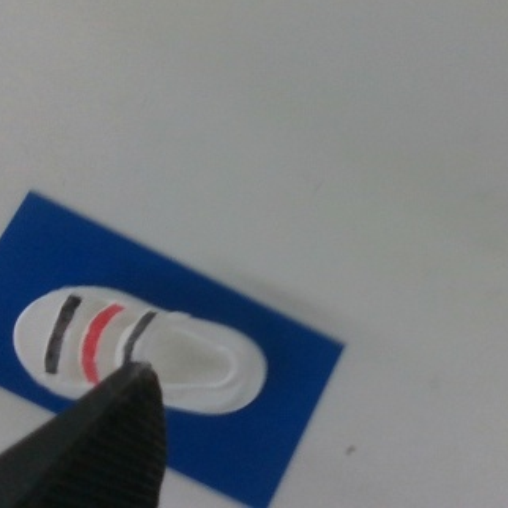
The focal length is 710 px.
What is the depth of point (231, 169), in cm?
43.2
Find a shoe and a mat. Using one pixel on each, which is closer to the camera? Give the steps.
Shoe: pixel (130, 347), depth: about 37.3 cm
Mat: pixel (295, 374), depth: about 41.5 cm
Comparison: 37.3 < 41.5
Closer: shoe
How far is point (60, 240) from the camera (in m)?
0.41
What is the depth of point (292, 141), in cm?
44.2
